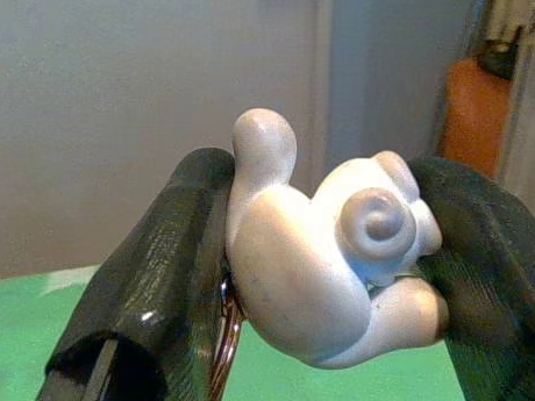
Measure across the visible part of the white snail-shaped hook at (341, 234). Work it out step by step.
True span ≈ 3.6 cm
Edges: (225, 244), (439, 227)
Apparent span = √((439 - 225)² + (244 - 227)²) = 215 px
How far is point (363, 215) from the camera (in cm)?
7.5
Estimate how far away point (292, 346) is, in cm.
7.5
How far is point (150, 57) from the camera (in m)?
0.86
